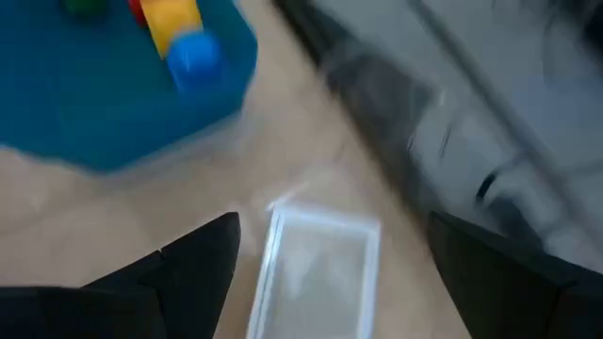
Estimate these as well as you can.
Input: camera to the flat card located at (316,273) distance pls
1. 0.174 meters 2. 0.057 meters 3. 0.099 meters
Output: 1
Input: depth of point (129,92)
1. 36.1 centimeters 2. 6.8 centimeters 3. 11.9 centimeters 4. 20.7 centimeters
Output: 4
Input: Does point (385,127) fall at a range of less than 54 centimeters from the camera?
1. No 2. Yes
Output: 2
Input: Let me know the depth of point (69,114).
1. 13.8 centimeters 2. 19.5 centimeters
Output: 2
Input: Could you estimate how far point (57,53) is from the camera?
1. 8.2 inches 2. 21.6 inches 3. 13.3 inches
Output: 1
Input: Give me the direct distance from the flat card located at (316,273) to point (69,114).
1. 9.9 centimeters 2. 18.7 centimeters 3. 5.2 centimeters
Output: 2
